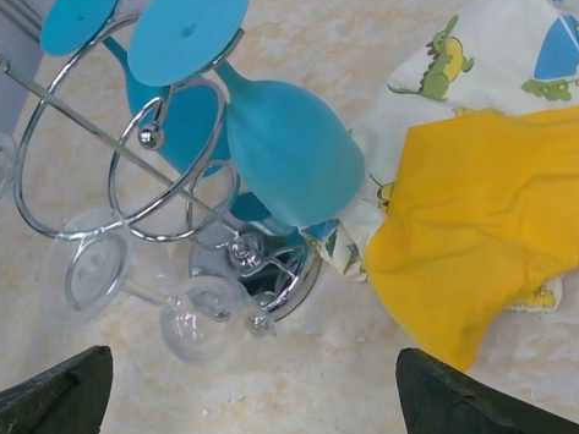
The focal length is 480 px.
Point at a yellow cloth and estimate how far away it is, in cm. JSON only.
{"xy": [507, 202], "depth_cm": 36.8}
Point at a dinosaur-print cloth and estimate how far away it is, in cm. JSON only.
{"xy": [549, 65], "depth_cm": 36.9}
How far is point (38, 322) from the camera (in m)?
0.62
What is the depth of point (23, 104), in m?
0.86
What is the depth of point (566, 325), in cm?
35.6
